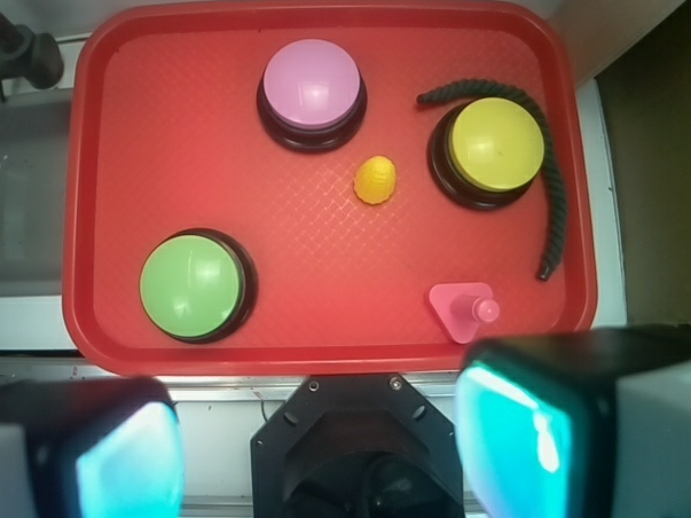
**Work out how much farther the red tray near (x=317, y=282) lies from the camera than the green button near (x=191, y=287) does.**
Roughly 4.0cm.

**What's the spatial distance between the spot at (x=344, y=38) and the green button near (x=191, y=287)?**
About 23.2cm apart.

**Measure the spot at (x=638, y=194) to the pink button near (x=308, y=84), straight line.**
The distance is about 26.6cm.

